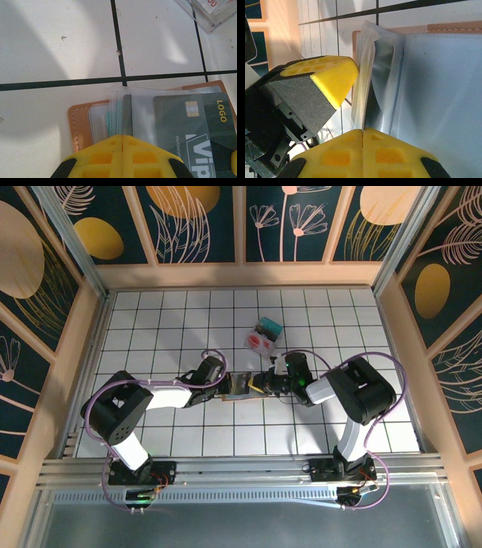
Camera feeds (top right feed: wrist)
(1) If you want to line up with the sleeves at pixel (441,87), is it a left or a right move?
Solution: right
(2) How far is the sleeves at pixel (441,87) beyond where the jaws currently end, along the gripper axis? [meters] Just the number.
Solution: 0.009
